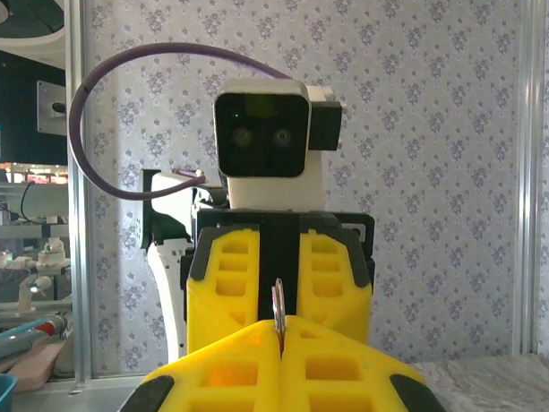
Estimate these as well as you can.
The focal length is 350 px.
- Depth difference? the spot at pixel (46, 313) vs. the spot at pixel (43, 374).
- Around 33.6cm
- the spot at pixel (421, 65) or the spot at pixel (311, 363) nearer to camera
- The spot at pixel (311, 363)
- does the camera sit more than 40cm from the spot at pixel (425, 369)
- Yep
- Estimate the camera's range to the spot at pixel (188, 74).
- Around 74.2cm
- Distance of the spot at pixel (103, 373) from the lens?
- Around 73.1cm
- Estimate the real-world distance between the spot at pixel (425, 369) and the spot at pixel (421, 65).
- Around 68.4cm
